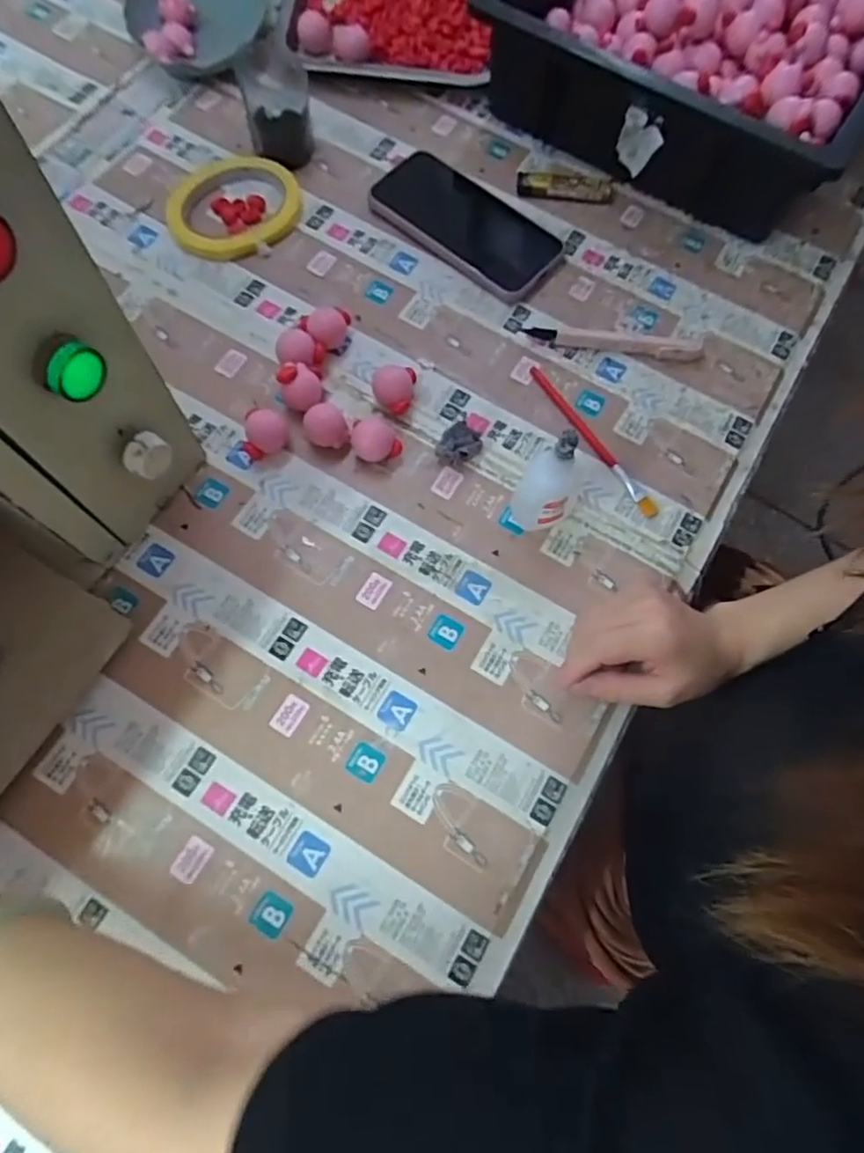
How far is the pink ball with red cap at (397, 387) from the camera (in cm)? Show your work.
Opposite edges: (395, 365), (395, 417)
True size across the line of sight ≈ 3.8 cm
Apparent size = 417 − 365 = 52 px
Focal length ≈ 620 px
Depth = focal length × true size ÷ apparent size = 620 × 3.8 ÷ 52 = 45.3 cm
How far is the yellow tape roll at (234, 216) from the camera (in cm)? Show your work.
Opposite edges: (164, 209), (302, 209)
True size across the line of sight ≈ 11.2 cm
Apparent size = 302 − 164 = 138 px
Depth = focal length × true size ÷ apparent size = 620 × 11.2 ÷ 138 = 50.3 cm
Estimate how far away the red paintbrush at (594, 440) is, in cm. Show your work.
Opposite edges: (533, 366), (656, 517)
True size across the line of sight ≈ 14.1 cm
Apparent size = √((656 − 533)² + (517 − 366)²) = 195 px
Depth = focal length × true size ÷ apparent size = 620 × 14.1 ÷ 195 = 44.8 cm
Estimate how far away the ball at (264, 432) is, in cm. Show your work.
Opposite edges: (267, 408), (267, 456)
True size across the line of sight ≈ 3.3 cm
Apparent size = 456 − 408 = 48 px
Depth = focal length × true size ÷ apparent size = 620 × 3.3 ÷ 48 = 42.6 cm
